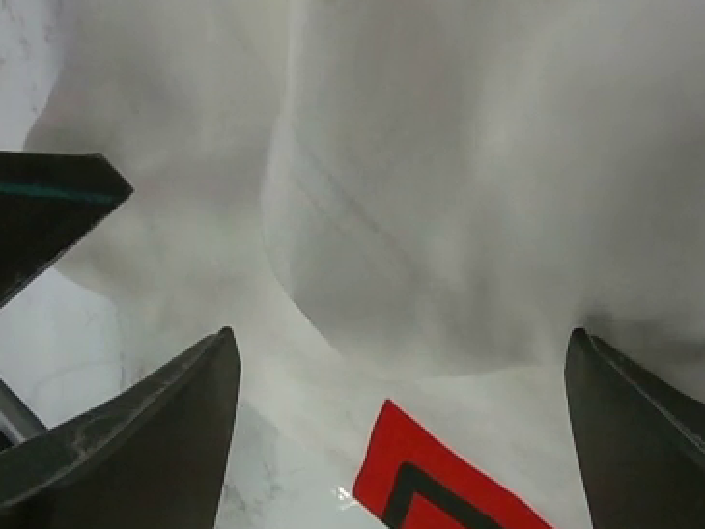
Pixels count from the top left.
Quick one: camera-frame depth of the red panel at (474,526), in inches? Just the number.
7.3
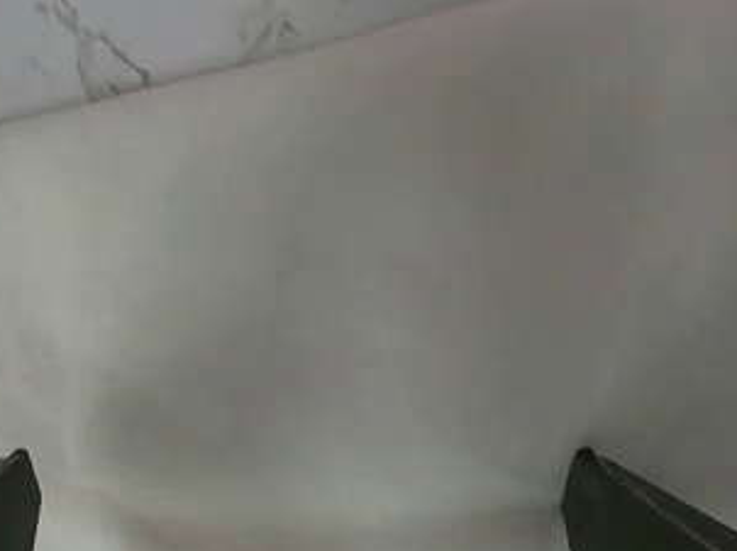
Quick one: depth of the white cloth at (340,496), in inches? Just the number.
6.5
